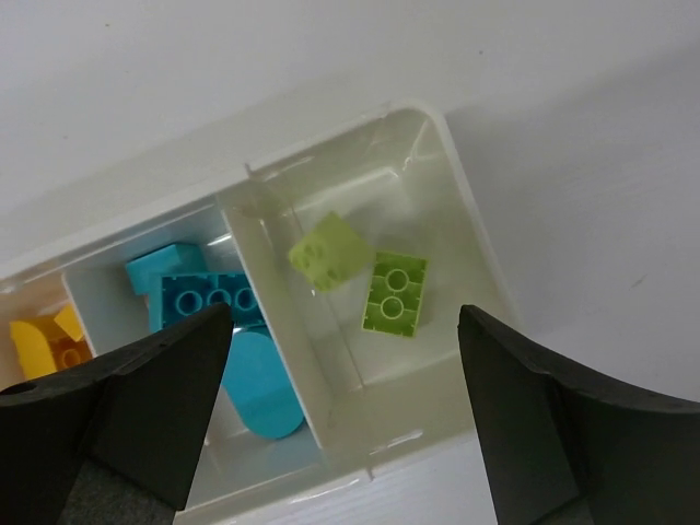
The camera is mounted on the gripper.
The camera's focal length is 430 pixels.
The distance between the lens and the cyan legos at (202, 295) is 22 centimeters.
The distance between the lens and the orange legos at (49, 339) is 24 centimeters.
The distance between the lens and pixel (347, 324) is 27 centimeters.
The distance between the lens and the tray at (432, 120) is 17 centimeters.
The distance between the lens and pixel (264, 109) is 27 centimeters.
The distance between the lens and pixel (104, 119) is 27 centimeters.
